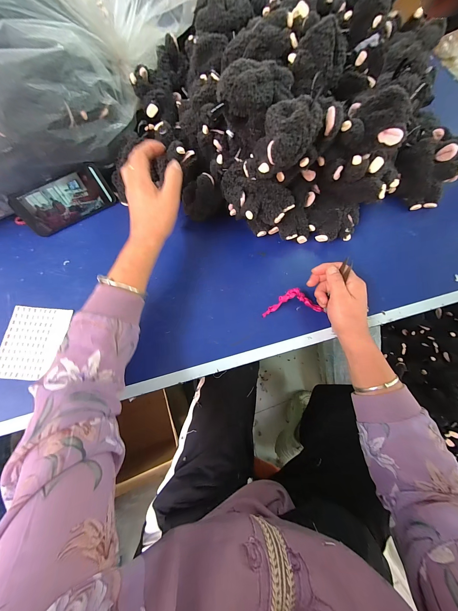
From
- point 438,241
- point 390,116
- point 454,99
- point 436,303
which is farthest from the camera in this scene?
point 454,99

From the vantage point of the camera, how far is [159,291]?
399 millimetres

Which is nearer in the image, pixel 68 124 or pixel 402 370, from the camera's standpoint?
pixel 68 124

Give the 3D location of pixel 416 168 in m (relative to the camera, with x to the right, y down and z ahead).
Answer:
(0.374, -0.273, 0.434)

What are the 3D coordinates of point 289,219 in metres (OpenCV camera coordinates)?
(0.113, -0.160, 0.406)

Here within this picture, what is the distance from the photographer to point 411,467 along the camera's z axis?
0.29 metres

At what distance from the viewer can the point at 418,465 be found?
28.6 centimetres

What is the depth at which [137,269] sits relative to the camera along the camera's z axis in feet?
1.01

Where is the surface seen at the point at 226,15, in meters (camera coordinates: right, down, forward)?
(-0.004, -0.542, 0.407)

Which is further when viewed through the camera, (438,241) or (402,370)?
(402,370)

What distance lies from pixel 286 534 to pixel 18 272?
1.940 ft

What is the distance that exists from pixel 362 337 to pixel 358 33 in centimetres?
62.3

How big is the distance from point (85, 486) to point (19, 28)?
1.898 ft

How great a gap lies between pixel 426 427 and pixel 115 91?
28.97 inches

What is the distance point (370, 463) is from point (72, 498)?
1.278 feet

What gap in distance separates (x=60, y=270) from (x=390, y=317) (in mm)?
619

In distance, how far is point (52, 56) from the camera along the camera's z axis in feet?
1.04

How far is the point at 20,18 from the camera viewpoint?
305 millimetres

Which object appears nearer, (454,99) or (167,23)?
(167,23)

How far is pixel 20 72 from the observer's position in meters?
0.30

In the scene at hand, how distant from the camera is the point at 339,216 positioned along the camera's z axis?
41.5 centimetres

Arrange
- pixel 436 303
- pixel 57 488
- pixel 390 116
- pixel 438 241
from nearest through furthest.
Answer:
pixel 57 488, pixel 390 116, pixel 436 303, pixel 438 241

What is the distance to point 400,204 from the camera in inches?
18.28
